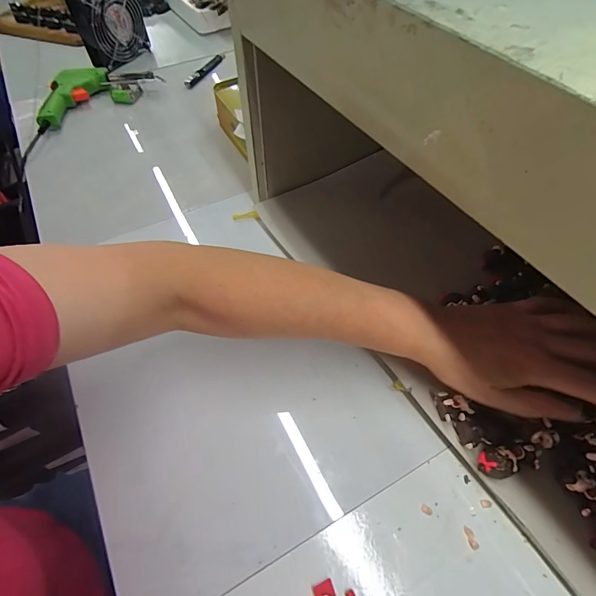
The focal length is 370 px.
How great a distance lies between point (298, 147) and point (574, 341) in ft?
1.108

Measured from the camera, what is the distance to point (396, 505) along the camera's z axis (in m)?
0.307

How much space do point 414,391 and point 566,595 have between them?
0.578 ft

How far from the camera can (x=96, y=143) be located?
0.603m

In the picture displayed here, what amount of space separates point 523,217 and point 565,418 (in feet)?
0.655

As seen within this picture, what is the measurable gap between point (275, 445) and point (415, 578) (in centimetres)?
14.5

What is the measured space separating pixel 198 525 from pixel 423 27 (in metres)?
0.362

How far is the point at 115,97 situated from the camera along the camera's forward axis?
643mm

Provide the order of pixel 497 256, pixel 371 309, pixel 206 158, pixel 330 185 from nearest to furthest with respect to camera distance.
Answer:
pixel 371 309
pixel 497 256
pixel 330 185
pixel 206 158

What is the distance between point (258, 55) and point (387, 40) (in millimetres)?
173

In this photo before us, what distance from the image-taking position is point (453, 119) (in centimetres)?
18.1

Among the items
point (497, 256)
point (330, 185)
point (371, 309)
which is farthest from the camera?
point (330, 185)

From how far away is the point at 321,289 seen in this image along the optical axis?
0.280 meters

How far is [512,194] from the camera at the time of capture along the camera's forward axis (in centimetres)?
17.3

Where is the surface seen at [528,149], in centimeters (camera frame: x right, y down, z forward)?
(9.7, -6.3, 15.7)

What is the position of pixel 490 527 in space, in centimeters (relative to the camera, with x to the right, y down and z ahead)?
(15.4, 18.4, 29.9)

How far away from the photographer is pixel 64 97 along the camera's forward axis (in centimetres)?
62.7

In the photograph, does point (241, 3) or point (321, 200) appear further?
point (321, 200)

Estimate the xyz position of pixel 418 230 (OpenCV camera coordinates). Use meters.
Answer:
(0.176, -0.099, 0.546)

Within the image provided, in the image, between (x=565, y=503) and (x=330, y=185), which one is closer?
(x=565, y=503)

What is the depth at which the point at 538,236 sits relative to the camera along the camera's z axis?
0.561 ft

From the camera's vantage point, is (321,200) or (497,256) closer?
(497,256)

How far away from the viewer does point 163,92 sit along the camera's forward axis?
672mm
